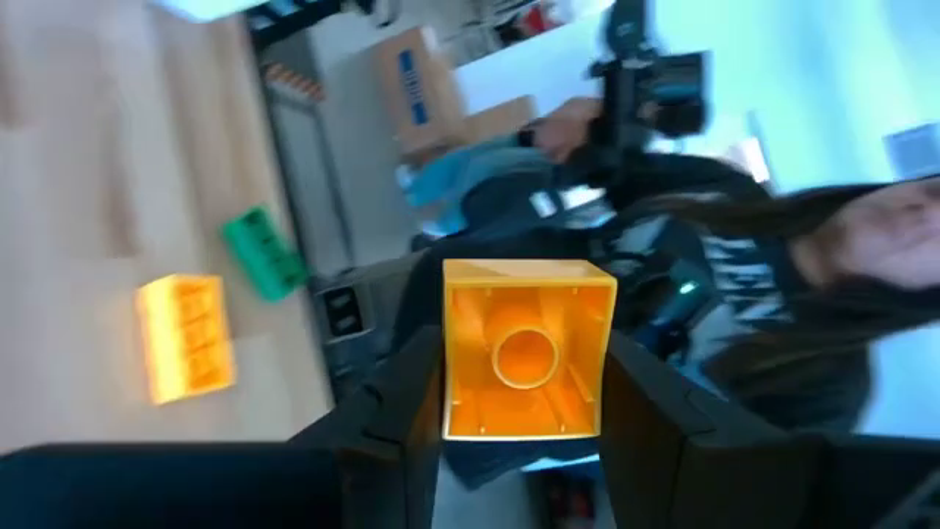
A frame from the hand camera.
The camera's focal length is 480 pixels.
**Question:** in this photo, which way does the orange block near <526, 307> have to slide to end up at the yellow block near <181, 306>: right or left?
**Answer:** Left

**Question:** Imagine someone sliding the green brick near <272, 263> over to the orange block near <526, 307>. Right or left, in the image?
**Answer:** Right

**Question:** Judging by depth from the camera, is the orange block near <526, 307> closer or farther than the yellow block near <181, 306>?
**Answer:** Closer

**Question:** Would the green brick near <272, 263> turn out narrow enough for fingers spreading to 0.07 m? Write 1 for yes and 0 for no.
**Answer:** 1

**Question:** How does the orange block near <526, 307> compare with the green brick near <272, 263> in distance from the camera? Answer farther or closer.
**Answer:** Closer

